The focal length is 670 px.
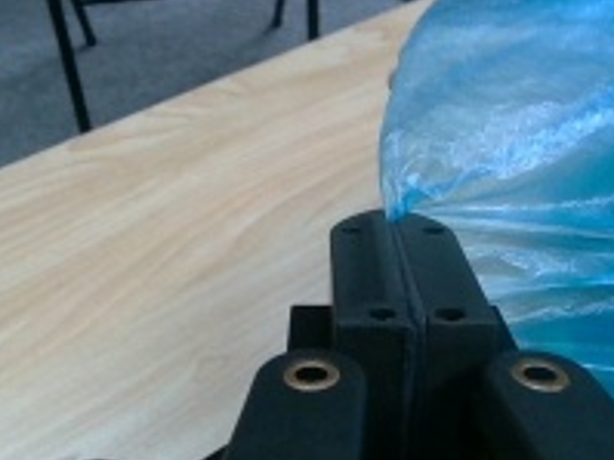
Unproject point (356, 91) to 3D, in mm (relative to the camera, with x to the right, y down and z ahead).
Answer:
(35, -98, 478)

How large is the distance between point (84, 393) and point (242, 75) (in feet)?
0.840

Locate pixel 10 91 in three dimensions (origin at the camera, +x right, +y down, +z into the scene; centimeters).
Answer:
(-60.9, -28.5, 140.0)

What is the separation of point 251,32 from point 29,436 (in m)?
1.336

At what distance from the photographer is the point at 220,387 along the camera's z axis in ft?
1.082

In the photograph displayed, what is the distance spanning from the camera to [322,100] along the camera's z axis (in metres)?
0.470

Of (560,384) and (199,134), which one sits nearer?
(560,384)

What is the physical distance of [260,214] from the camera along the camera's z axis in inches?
15.85

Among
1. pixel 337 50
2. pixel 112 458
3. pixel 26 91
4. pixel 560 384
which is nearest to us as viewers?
pixel 560 384

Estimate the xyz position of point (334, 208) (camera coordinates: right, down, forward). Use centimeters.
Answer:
(1.7, -1.3, 40.7)

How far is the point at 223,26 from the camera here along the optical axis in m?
1.547

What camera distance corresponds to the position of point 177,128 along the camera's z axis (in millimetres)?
448

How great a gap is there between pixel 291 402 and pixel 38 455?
0.281 meters

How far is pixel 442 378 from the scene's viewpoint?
0.260ft

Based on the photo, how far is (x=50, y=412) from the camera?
319mm

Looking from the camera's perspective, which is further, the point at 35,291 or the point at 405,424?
the point at 35,291

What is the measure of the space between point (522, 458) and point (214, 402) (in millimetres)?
277

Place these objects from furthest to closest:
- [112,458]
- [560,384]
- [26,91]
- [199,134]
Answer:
[26,91] → [199,134] → [112,458] → [560,384]

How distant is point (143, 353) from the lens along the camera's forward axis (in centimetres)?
34.0

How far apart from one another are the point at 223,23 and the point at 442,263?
1548 mm

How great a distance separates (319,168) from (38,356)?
0.648 ft

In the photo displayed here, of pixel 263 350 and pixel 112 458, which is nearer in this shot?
pixel 112 458

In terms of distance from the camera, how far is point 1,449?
0.307 m
